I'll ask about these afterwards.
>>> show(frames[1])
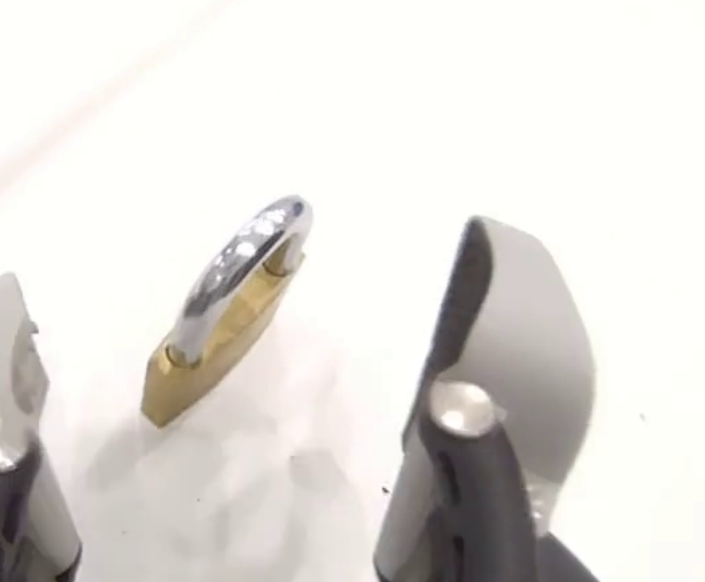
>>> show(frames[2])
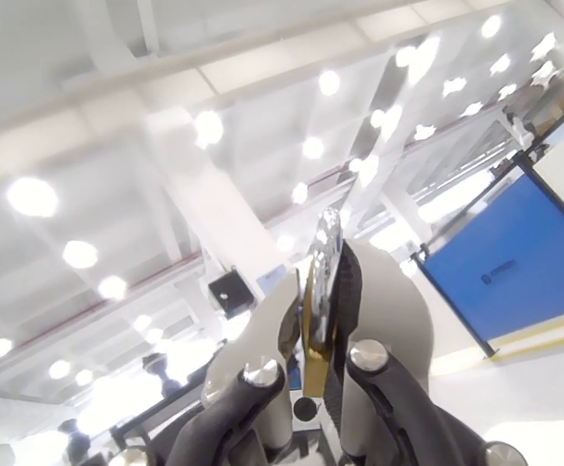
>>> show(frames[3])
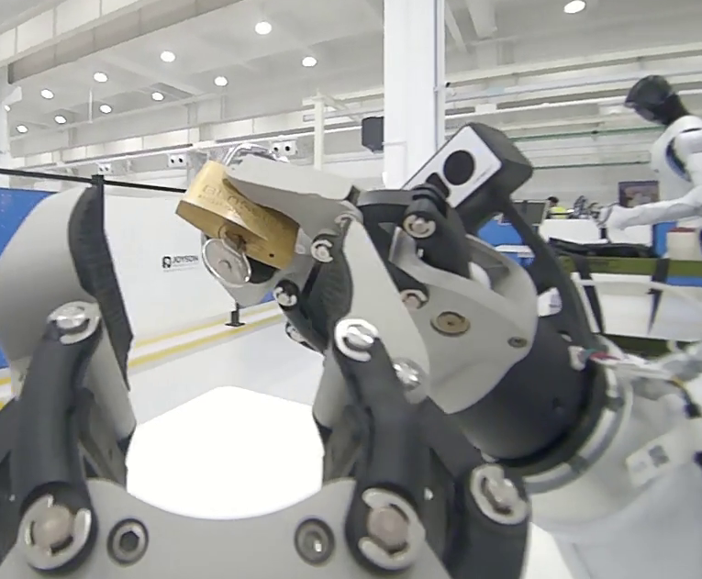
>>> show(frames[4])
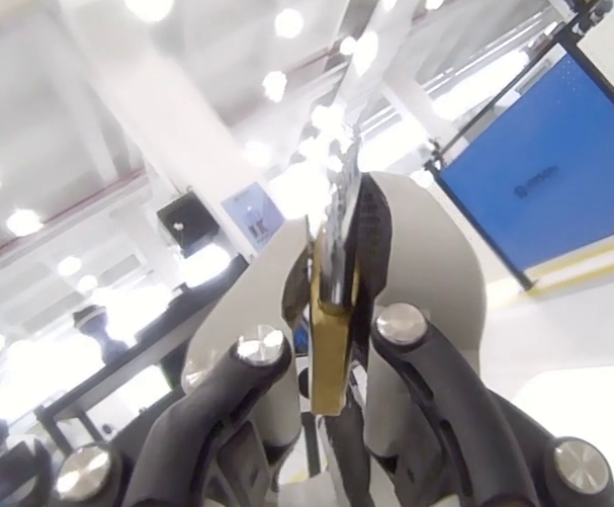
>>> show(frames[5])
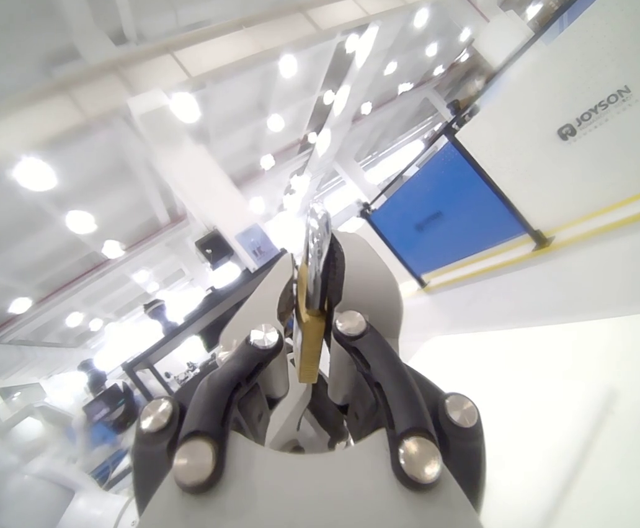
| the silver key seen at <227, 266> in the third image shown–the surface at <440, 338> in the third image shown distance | 9 centimetres |
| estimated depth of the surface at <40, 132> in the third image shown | 601 centimetres |
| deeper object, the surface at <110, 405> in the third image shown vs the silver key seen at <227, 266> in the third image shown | the silver key seen at <227, 266> in the third image shown |
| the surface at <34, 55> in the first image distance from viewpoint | 19 centimetres |
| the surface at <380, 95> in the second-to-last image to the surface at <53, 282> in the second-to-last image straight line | 450 centimetres |
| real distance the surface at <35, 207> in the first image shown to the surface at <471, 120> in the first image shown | 15 centimetres |
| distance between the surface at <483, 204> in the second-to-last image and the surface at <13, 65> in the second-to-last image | 334 centimetres |
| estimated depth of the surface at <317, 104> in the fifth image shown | 480 centimetres |
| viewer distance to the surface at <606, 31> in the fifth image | 129 centimetres |
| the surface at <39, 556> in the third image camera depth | 5 centimetres |
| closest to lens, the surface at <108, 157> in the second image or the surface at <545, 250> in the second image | the surface at <545, 250> in the second image |
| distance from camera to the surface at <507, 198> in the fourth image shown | 310 centimetres |
